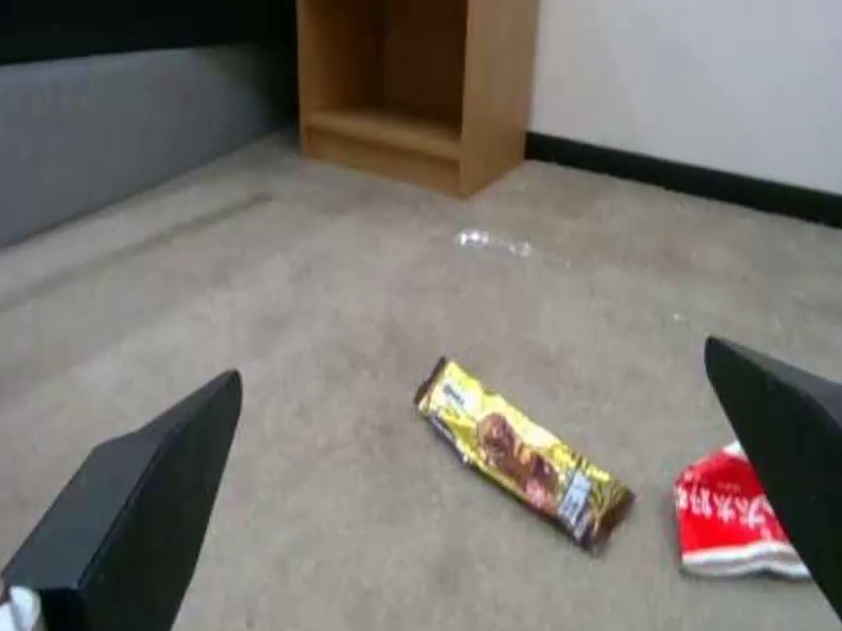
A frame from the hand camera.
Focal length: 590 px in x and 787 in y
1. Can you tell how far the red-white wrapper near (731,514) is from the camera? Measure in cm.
45.7
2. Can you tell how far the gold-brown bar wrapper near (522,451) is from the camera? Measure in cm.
51.2
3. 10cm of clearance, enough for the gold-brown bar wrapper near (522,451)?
yes
